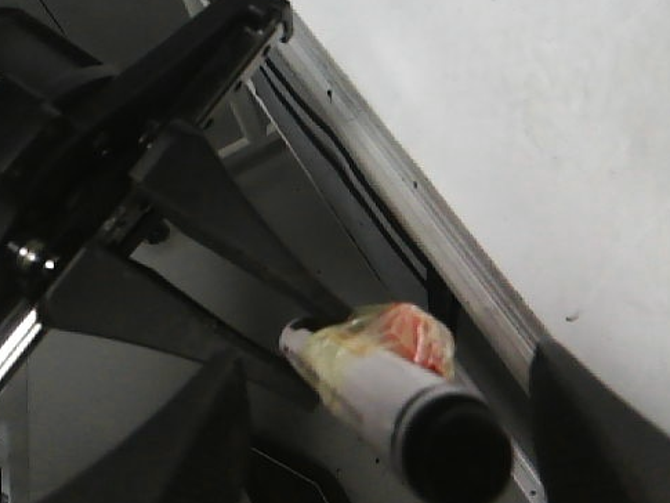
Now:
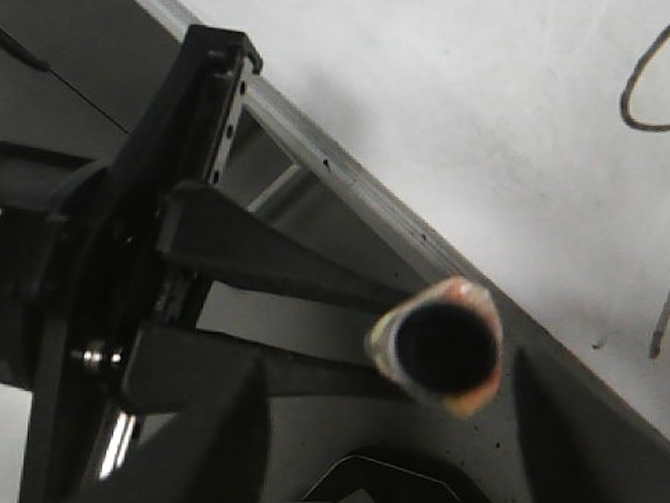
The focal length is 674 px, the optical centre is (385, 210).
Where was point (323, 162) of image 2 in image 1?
[326, 92]
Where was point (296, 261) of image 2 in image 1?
moved
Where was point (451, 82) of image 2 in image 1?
[488, 30]
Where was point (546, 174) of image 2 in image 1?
[564, 138]
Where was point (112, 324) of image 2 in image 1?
moved
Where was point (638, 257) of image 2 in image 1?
[639, 233]
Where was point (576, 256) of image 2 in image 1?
[574, 224]
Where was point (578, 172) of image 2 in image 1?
[599, 139]
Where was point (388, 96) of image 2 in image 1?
[416, 34]
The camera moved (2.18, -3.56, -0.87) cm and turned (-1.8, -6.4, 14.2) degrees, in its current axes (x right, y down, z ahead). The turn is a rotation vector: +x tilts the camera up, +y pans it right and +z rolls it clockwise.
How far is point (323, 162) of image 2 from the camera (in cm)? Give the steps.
Same point in image 1: (326, 92)
Lens distortion: small
Corrected for the turn = (326, 92) rotated by (1.8, 6.4, -14.2) degrees = (371, 80)
Parallax in y = 80 - 162 = -82 px
Pixels from centre = 80 - 210 = -130 px
Depth = (focal length * move down - pixels from centre * move ahead) / parallax = (674 * (-3.56) - (-130) * (-0.87)) / (-82) = (-2399.44 - 113.1) / (-82) = -2512.54 / (-82) = 30.6 cm
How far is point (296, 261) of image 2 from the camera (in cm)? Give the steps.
Same point in image 1: it moved, so can't triangulate
Estimated depth ~ 17.1 cm
